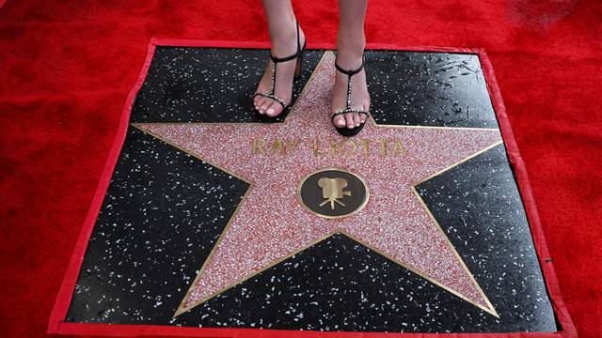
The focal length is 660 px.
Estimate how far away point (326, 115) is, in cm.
166.4
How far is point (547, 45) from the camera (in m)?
1.875
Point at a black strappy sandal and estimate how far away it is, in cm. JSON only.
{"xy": [273, 79], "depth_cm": 165.9}
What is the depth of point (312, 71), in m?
1.773
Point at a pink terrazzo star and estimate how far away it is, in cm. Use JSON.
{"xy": [298, 226], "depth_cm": 144.8}
